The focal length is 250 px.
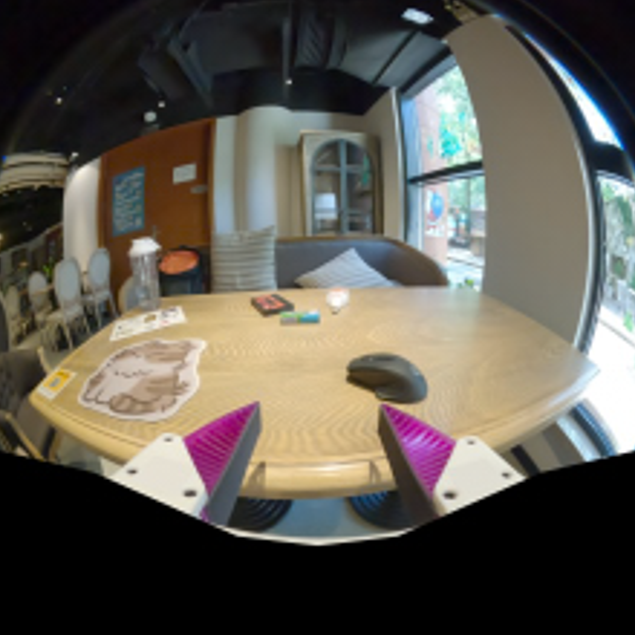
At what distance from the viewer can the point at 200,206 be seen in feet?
8.572

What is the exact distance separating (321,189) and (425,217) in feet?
3.587

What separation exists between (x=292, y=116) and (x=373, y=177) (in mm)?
1246

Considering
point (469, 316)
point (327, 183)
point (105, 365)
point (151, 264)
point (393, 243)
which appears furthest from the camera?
point (327, 183)

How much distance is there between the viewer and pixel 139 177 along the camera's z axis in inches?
87.92

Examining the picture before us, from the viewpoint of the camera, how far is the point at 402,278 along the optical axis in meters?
1.568

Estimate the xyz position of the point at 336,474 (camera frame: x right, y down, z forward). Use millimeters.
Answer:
(17, 144, 199)

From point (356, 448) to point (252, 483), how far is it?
0.108 m

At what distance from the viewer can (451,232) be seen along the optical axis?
65.87 inches

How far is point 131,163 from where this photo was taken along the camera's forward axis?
209.9 centimetres

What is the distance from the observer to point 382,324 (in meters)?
0.531

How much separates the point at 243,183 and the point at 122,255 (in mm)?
1975

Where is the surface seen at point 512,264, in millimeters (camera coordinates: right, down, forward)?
(924, -252, 908)

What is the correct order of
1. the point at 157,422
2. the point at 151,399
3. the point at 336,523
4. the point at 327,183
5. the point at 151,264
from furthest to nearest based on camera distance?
the point at 327,183, the point at 336,523, the point at 151,264, the point at 151,399, the point at 157,422

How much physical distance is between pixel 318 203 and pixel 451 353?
2338mm

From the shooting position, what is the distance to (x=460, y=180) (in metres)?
1.412

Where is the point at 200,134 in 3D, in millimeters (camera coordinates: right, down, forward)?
(-1428, -2232, 2195)

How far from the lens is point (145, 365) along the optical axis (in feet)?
1.208

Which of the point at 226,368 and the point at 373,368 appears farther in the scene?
the point at 226,368

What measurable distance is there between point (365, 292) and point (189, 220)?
278.7 cm

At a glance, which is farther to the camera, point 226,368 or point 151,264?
point 151,264

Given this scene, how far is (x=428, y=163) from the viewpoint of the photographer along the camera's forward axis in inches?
67.90

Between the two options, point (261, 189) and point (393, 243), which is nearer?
point (393, 243)
